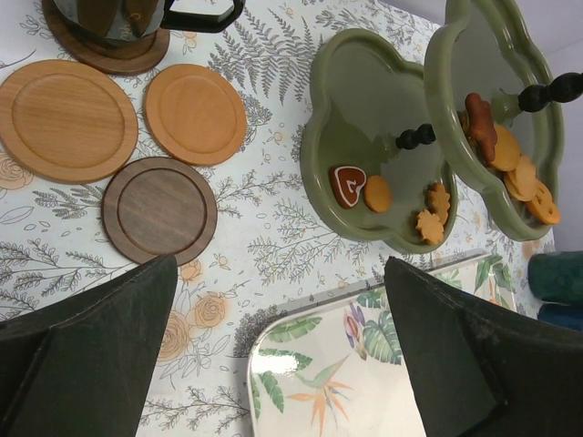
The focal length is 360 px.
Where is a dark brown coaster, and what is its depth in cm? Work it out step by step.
Location: (158, 211)
Opposite edges: (102, 208), (217, 213)
Apparent size = √((217 − 102)² + (213 − 208)²) = 115 px
True size ≈ 8.8 cm
Depth = focal length × true size ÷ apparent size = 360 × 8.8 ÷ 115 = 27.5 cm
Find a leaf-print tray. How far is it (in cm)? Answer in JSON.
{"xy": [326, 372], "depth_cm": 35.2}
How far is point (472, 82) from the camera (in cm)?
29.3
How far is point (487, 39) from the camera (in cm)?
33.3
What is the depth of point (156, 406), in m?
0.271
